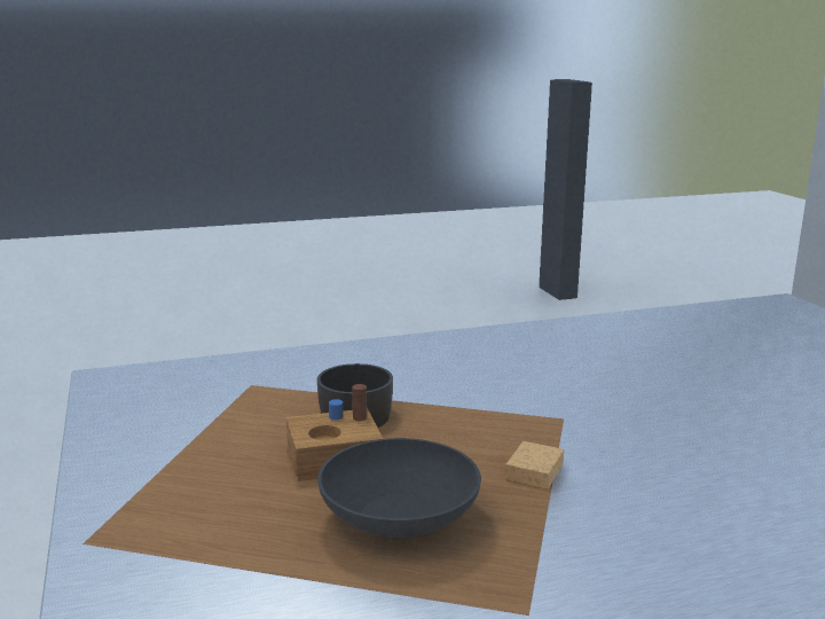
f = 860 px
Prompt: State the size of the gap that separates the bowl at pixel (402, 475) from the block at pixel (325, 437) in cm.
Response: 2.1 centimeters.

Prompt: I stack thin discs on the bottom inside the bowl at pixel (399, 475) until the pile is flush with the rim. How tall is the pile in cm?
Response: 4.7 centimeters.

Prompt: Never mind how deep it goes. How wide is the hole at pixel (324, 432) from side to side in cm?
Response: 3.9 centimeters.

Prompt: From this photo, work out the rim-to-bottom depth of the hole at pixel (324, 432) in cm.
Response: 1.4 centimeters.

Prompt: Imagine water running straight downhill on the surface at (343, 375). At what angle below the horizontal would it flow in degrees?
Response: 88 degrees.

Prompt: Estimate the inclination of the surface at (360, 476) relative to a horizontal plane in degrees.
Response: 42 degrees.

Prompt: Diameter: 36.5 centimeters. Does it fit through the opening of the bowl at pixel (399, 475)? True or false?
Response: False.

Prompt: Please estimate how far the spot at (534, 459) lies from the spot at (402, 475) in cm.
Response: 16.0 centimeters.

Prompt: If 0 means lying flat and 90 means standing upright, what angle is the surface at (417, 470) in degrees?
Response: 42 degrees.

